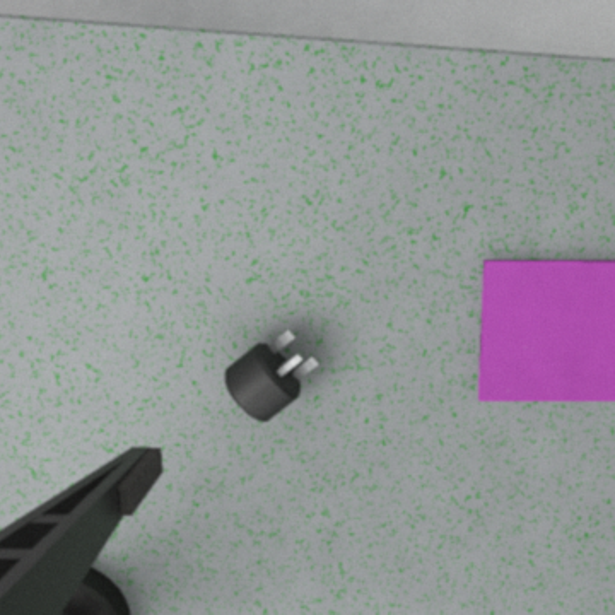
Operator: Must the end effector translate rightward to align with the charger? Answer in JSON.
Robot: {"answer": false}
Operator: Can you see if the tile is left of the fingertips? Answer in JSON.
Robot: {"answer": false}
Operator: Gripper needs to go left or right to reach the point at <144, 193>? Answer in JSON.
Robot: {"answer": "left"}
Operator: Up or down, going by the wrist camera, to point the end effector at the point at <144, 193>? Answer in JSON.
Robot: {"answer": "up"}
